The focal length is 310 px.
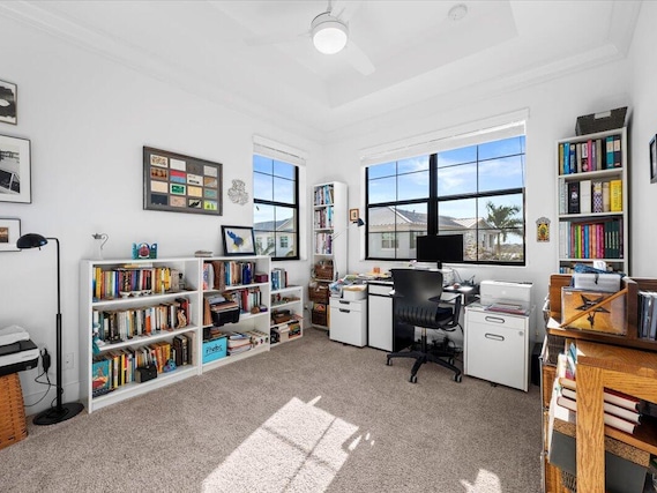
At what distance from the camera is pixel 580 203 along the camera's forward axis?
2740 mm

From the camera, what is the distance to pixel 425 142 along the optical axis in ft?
12.6

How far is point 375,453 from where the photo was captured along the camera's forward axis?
185 centimetres

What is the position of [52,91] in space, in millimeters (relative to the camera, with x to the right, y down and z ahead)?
(-2074, -1161, 2262)

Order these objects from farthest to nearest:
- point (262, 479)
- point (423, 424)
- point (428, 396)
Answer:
point (428, 396)
point (423, 424)
point (262, 479)

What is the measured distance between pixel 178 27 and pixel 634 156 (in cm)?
366

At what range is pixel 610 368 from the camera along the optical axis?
3.13ft

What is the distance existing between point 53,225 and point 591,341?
10.8ft

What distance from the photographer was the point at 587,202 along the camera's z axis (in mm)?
2704

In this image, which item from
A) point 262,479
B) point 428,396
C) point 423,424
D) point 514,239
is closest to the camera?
point 262,479

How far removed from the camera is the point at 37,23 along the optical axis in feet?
7.09

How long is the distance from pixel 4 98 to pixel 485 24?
375 centimetres

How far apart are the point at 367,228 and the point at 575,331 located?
330 centimetres

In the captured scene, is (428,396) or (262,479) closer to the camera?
(262,479)

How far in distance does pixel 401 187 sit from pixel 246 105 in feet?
7.20

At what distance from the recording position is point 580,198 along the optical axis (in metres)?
2.74

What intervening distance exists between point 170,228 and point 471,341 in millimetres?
3008

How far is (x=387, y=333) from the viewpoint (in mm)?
3536

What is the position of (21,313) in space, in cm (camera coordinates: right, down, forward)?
(-218, 48, 213)

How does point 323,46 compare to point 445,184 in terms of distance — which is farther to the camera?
point 445,184

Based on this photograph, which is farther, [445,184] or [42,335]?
[445,184]

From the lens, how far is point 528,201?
3.21 m

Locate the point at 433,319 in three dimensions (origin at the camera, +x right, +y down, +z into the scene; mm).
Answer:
(935, 652, 2846)
